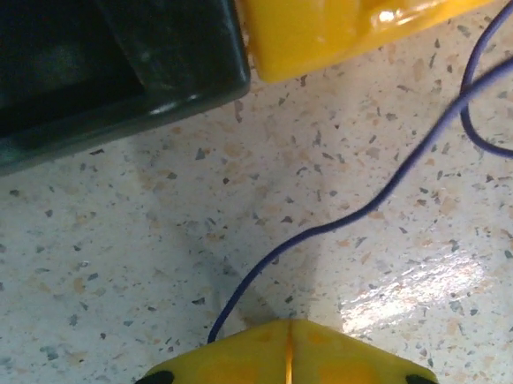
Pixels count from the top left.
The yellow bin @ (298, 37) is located 7.4 cm from the end effector's fingertips.
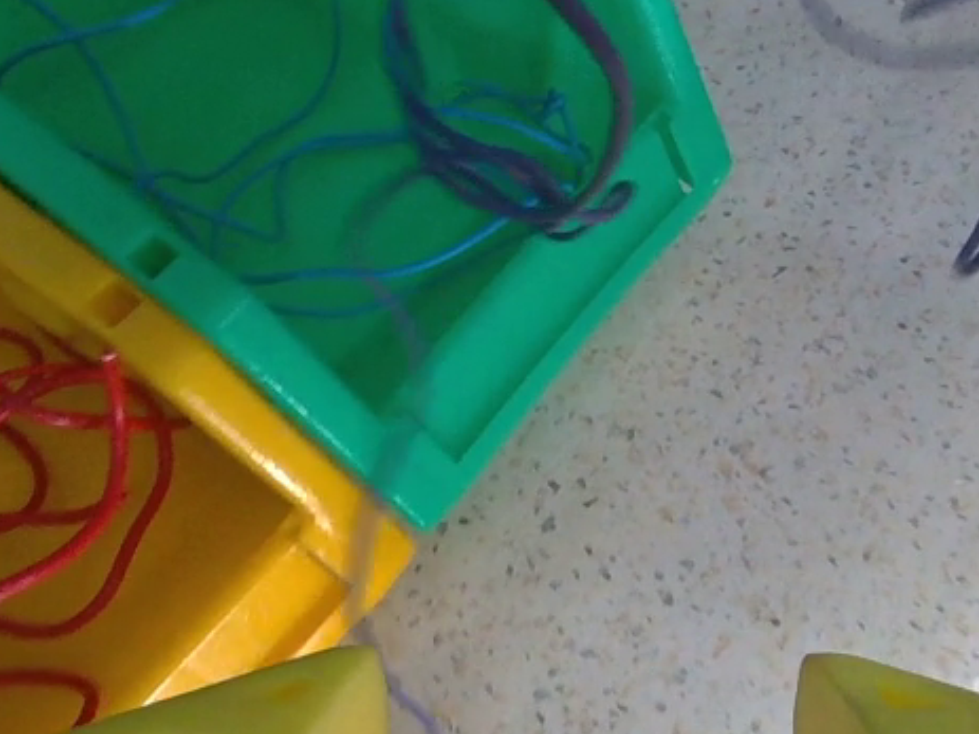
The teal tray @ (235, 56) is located 22.1 cm from the end effector's fingertips.
